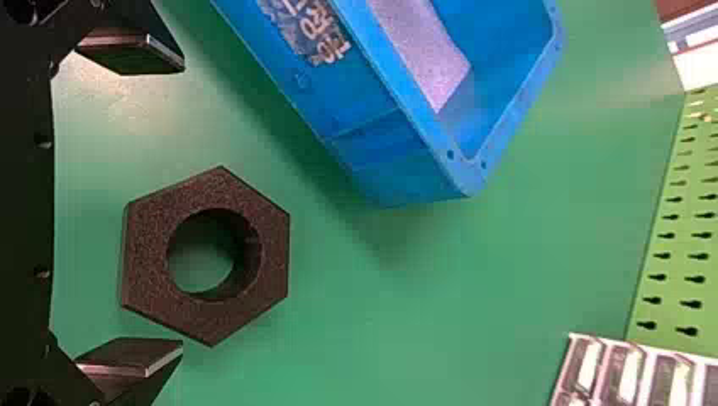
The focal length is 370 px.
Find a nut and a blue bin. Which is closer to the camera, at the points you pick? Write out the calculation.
Nut: pixel (148, 254), depth ≈ 17.8 cm
Blue bin: pixel (373, 141), depth ≈ 25.5 cm
Depths: 17.8 < 25.5
Closer: nut
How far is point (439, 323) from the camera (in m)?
0.36
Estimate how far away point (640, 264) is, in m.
0.67
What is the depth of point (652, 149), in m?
0.77
